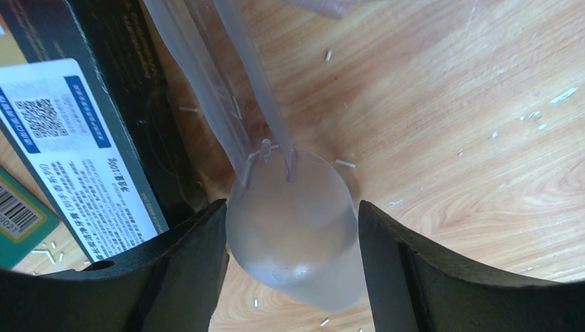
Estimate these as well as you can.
Report the depth value at the surface at <483, 101>. No need to be exact. Answer: 5 inches.
What's the range from the camera to the surface at <251, 38>? No need to be exact. Answer: 5 inches.
From the surface at <375, 315>, how far is the surface at <251, 38>? No need to be exact. Answer: 5 inches.
Which is the far one, the surface at <356, 184> or the surface at <218, 251>? Answer: The surface at <356, 184>.
